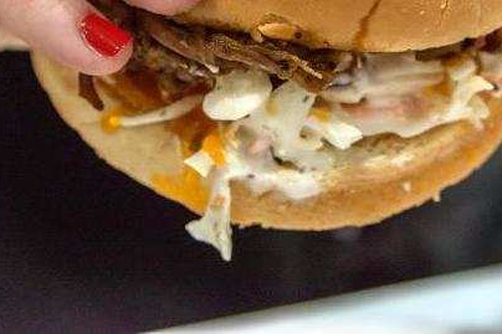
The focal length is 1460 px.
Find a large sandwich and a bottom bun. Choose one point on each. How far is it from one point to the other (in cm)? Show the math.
Large sandwich: pixel (313, 5), depth ~ 29.3 cm
Bottom bun: pixel (342, 188), depth ~ 32.7 cm
Gap across the image ~ 4.2 cm
Depth gap = 32.7 - 29.3 = 3.4 cm
Straight-line distance = sqrt(gap across the image**2 + depth gap**2) = sqrt(4.2**2 + 3.4**2) = 5.4 cm
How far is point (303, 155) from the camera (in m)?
0.326
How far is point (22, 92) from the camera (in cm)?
33.8
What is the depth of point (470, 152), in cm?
33.9
